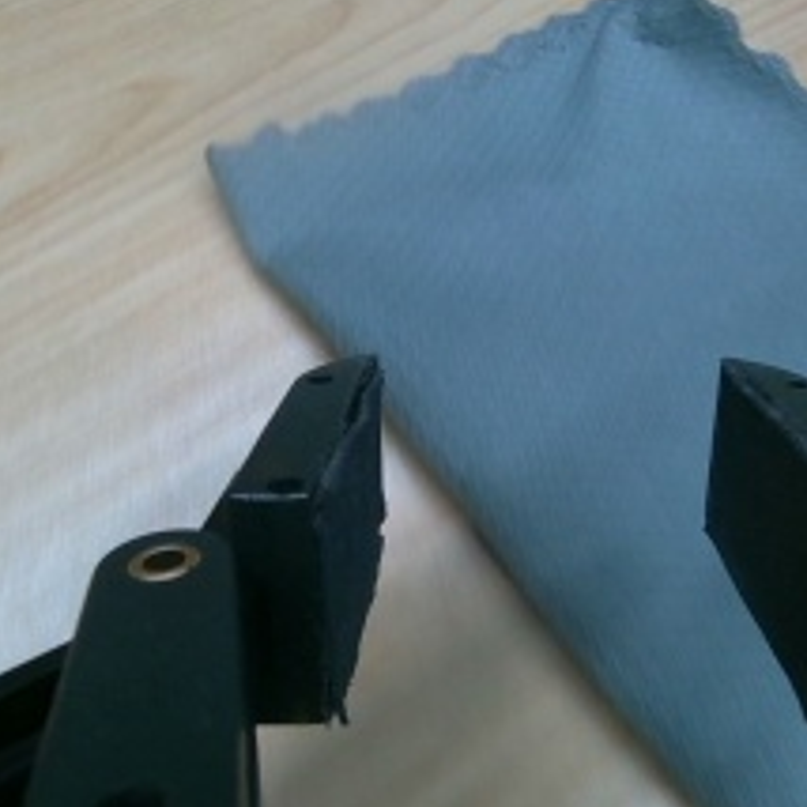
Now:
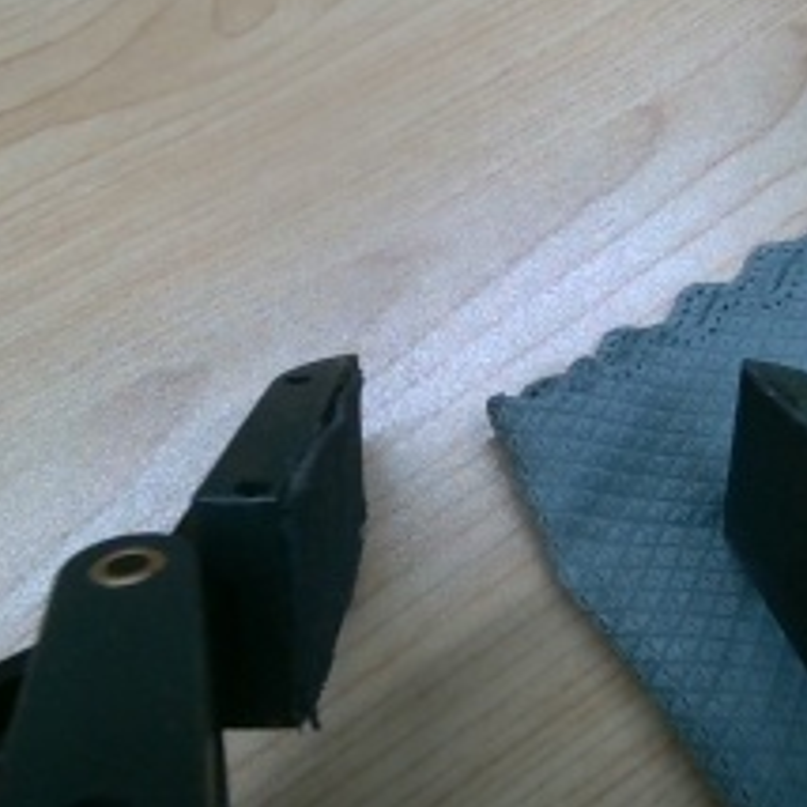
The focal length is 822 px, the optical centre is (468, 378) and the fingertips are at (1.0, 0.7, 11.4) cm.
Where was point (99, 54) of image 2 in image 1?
out of view
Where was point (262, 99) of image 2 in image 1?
out of view
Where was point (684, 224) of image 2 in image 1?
[364, 66]
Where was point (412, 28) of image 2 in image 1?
out of view
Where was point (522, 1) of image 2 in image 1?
out of view
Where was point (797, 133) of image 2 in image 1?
[448, 16]
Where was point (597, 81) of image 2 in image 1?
out of view
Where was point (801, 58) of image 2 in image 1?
out of view
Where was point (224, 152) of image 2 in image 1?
[22, 23]
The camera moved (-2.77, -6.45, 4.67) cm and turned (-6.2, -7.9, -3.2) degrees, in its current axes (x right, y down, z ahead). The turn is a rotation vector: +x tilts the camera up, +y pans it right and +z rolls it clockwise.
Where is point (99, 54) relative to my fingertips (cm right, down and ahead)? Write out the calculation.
In image 1: out of view, so can't triangulate
Depth ≈ 13.7 cm
Right of the camera = (x − centre x) × depth ÷ focal length = (99 − 468) × 13.7 ÷ 822 = -6.2 cm
Down from the camera = (y − centre y) × depth ÷ focal length = (54 − 378) × 13.7 ÷ 822 = -5.4 cm
Offset = (right, down, depth) − fingertips = (-6.2, -5.4, 13.7) − (1.0, 0.7, 11.4) = (-7.2, -6.1, 2.3) cm
If I closed now, would that point be between the fingertips? no
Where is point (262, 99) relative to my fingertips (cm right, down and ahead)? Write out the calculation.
In image 1: out of view, so can't triangulate
Depth ≈ 13.4 cm
Right of the camera = (x − centre x) × depth ÷ focal length = (262 − 468) × 13.4 ÷ 822 = -3.4 cm
Down from the camera = (y − centre y) × depth ÷ focal length = (99 − 378) × 13.4 ÷ 822 = -4.5 cm
Offset = (right, down, depth) − fingertips = (-3.4, -4.5, 13.4) − (1.0, 0.7, 11.4) = (-4.4, -5.2, 2.0) cm
If I closed now, would that point be between the fingertips? no
